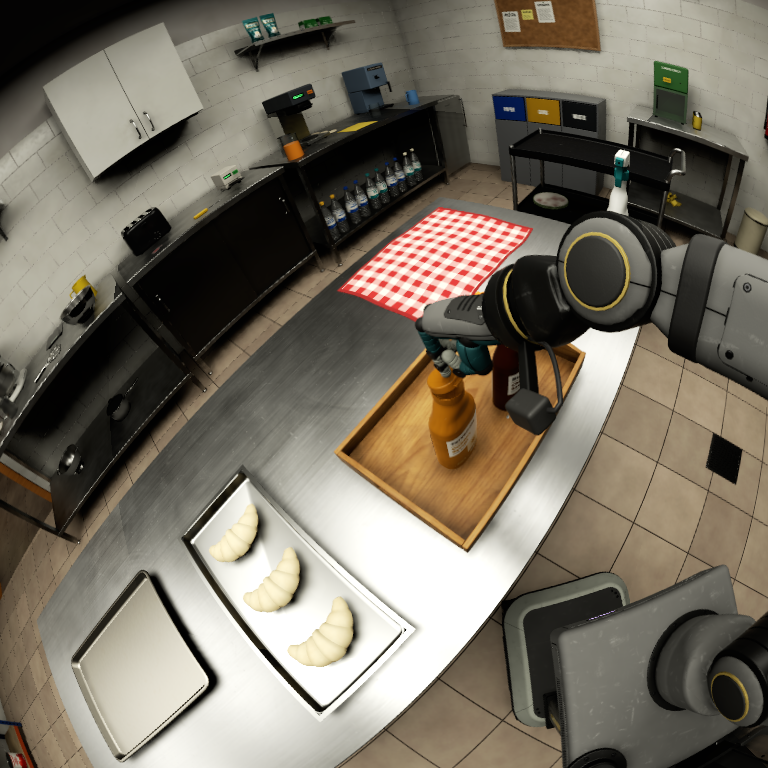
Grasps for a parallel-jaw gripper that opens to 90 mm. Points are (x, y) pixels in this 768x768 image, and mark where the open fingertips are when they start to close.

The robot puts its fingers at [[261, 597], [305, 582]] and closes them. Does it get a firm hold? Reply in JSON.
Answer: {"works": false, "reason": "finger_hits_object"}

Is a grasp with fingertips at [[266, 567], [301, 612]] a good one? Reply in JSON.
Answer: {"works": true}

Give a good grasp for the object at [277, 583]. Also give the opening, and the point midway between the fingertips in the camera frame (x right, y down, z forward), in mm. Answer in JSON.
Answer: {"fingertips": [[266, 571], [294, 613]], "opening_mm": 79, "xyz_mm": [-152, 304, 433]}

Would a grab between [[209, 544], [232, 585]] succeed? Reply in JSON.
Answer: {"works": false, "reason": "slips"}

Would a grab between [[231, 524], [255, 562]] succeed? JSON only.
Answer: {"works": true}

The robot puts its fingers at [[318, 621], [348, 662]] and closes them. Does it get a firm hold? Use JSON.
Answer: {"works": true}

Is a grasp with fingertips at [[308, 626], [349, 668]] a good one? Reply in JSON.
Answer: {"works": true}

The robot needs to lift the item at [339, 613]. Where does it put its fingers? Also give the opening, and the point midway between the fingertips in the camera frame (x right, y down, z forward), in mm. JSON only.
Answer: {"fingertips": [[313, 625], [350, 661]], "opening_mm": 73, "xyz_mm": [-70, 347, 375]}

